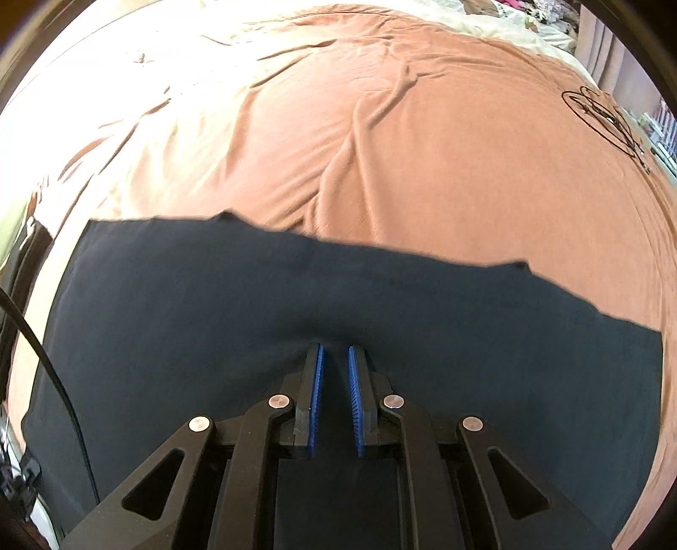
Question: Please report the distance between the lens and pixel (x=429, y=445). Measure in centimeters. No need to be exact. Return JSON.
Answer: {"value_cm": 7}

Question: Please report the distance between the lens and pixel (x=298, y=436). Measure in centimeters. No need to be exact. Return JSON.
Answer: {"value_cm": 8}

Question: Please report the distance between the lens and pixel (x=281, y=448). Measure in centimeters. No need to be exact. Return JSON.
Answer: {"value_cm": 8}

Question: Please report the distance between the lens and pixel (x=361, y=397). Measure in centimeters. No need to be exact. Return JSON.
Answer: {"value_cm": 10}

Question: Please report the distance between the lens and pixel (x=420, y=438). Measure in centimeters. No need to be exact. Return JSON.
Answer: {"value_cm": 7}

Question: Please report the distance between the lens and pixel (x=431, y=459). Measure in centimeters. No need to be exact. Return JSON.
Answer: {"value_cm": 6}

